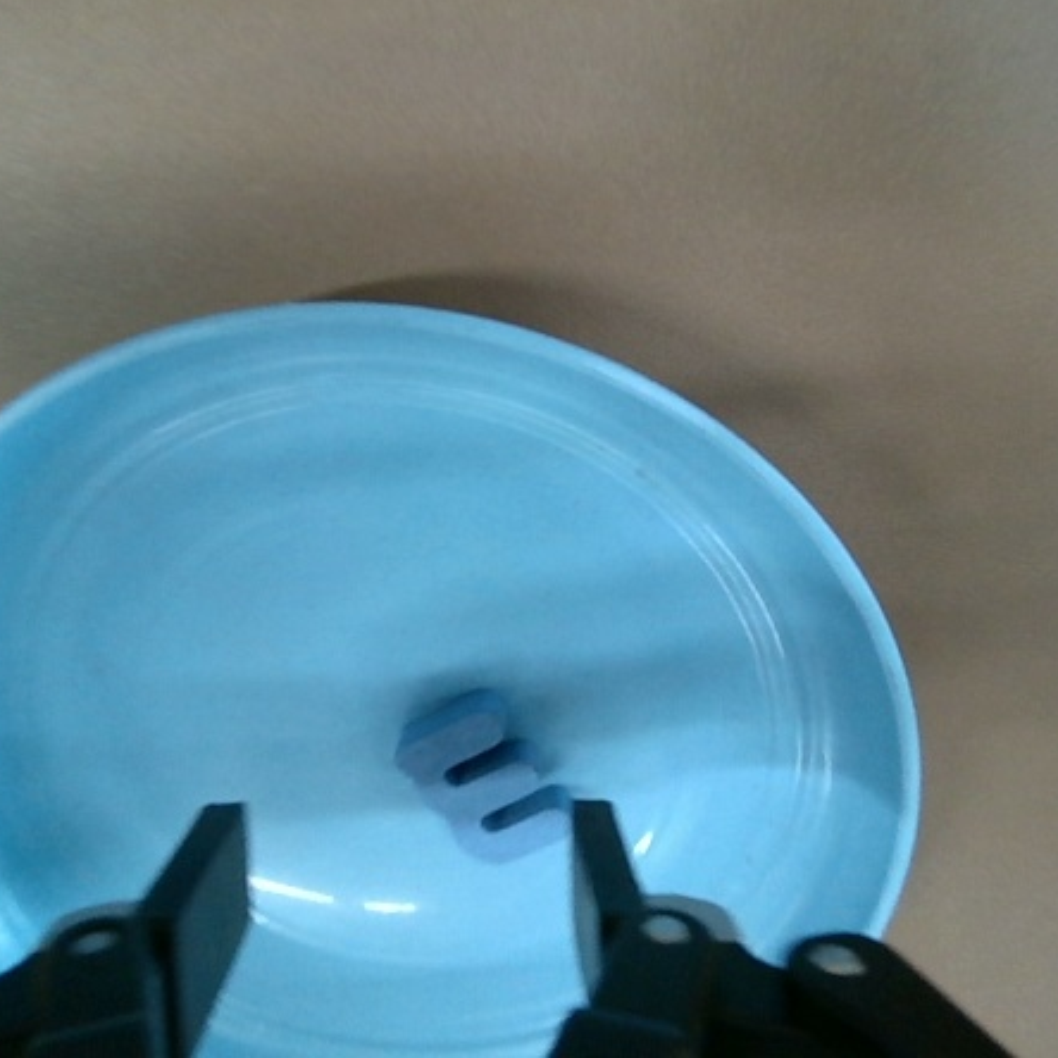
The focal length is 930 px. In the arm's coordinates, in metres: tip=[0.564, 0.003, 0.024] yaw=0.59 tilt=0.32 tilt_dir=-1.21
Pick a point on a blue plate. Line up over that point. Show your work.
Blue plate: pixel (265, 532)
Going straight down, the gripper lands at: (423, 767)
Gap right in the picture ~ -0.028 m
Gap up in the picture ~ 0.049 m
Picture right, in the arm's axes = (cos(yaw), sin(yaw)) = (cos(0.59), sin(0.59)) = (0.831, 0.556)
Picture up, in the arm's axes = (-sin(yaw), cos(yaw)) = (-0.556, 0.831)
Move = gap right * picture right + gap up * picture up = -0.028 * (0.831, 0.556) + 0.049 * (-0.556, 0.831) = (-0.051, 0.025) m
Target = tip + move = (0.564, 0.003) + (-0.051, 0.025) = (0.513, 0.028) m
Length of the move = sqrt((-0.051)**2 + 0.025**2) = 0.057 m
Lined up to begin with (within 0.02 m)? 0.057 >= 0.02, so no
